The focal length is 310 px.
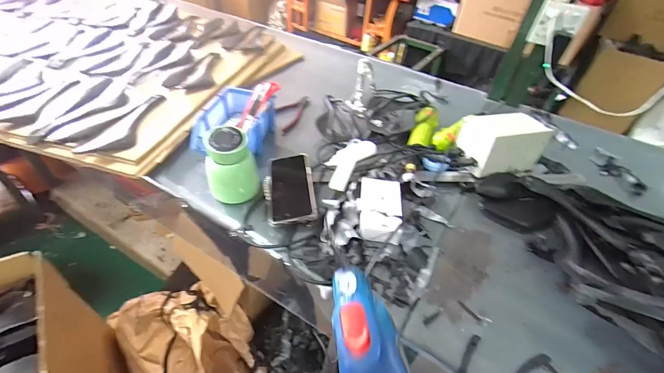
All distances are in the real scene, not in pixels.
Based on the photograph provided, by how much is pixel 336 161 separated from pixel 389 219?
6.67 inches

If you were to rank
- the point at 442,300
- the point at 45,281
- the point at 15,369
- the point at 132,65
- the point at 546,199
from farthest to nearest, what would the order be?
the point at 132,65, the point at 45,281, the point at 15,369, the point at 546,199, the point at 442,300

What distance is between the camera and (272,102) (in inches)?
26.73

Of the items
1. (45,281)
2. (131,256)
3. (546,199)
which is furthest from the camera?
(131,256)

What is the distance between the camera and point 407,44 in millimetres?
2643

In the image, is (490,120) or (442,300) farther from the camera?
(490,120)

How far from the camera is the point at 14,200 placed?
1.43 metres

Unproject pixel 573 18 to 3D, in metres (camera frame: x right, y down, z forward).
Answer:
(0.549, -0.381, 0.708)

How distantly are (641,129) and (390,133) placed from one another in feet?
7.86

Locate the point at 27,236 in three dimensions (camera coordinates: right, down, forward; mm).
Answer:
(-1479, 245, 1513)

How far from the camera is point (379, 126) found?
28.76 inches

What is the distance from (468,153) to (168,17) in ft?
3.67

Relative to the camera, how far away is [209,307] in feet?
2.96

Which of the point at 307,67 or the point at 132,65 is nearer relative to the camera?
the point at 132,65

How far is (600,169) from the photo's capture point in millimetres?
727

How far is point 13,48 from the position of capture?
2.759ft

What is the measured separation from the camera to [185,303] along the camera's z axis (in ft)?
2.94

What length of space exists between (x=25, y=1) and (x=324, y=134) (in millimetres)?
1364

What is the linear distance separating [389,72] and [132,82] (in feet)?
2.28

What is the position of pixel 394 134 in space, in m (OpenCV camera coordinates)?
(0.147, -0.124, 0.737)

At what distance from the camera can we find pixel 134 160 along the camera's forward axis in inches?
22.57

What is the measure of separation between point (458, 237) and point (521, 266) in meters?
0.10

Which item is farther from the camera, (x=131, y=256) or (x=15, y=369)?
(x=131, y=256)
